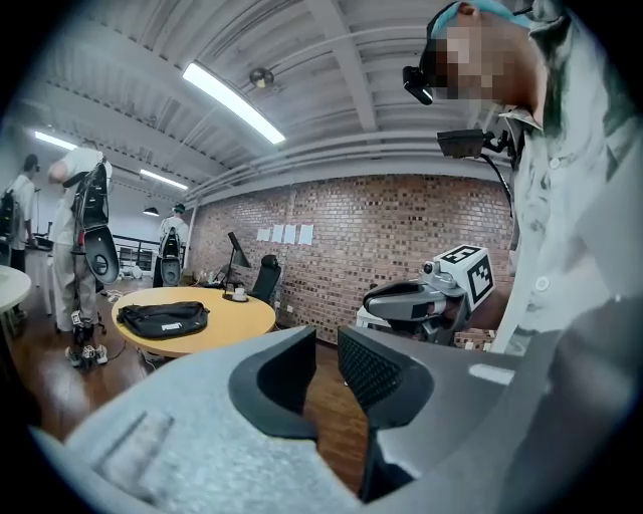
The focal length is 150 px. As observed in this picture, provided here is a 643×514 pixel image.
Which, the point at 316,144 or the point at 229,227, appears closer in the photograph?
the point at 316,144

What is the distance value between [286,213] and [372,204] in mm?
1357

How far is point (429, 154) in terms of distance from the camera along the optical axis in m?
1.401

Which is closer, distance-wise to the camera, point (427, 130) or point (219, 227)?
point (427, 130)

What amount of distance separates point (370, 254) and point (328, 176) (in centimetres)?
136.2

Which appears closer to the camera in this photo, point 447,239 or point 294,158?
point 447,239

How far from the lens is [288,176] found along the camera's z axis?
253.3 cm

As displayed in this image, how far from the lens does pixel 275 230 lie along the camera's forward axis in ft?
8.132

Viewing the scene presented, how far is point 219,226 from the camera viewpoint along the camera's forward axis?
3287 millimetres

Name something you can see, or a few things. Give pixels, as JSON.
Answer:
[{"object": "bag", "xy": [161, 319]}]

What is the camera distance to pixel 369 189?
6.258ft

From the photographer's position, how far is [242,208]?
296.4 cm

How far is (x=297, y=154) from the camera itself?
2169 mm

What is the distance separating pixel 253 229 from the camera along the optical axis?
271.3cm

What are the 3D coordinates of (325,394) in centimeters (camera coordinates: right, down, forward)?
(1.4, 121.5, 103.5)

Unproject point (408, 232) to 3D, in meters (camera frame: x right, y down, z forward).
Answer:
(1.007, -0.257, 1.653)

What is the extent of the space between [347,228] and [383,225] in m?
0.466

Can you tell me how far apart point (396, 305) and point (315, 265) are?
1.930 m
